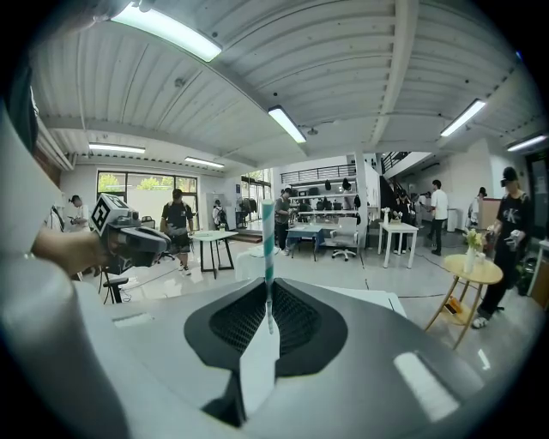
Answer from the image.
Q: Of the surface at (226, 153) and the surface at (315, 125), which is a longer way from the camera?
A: The surface at (226, 153)
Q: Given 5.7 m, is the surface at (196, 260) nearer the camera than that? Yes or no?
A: Yes
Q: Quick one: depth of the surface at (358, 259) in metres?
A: Roughly 2.42 m
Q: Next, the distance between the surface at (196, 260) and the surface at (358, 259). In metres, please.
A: Roughly 3.82 m
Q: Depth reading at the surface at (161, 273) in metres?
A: Roughly 2.16 m
